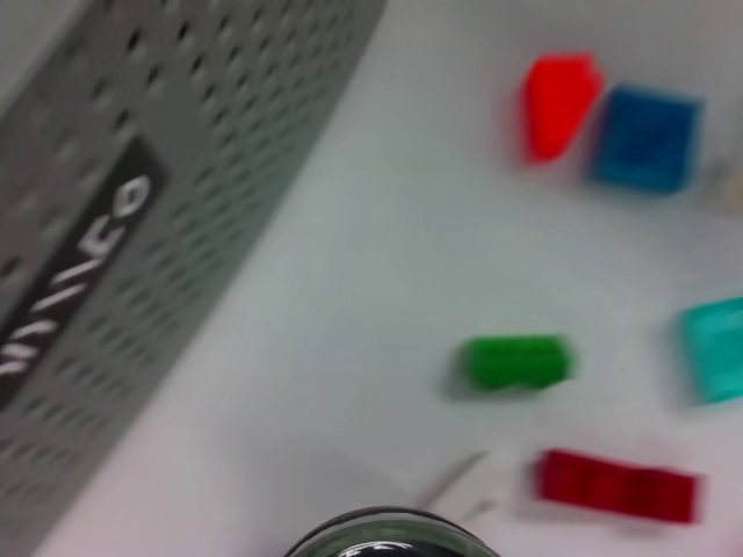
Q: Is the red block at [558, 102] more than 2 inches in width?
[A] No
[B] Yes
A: [A] No
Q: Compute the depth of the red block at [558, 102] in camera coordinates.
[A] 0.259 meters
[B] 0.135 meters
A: [A] 0.259 meters
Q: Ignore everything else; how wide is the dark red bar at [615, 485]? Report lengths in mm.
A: 16 millimeters
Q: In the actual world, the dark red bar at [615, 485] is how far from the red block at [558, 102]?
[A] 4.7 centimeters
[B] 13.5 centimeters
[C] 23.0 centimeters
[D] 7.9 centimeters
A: [B] 13.5 centimeters
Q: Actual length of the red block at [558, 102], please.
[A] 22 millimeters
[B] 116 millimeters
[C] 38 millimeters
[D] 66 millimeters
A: [C] 38 millimeters
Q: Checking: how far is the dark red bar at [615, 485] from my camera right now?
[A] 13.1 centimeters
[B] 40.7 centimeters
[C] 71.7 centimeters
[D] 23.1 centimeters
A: [D] 23.1 centimeters
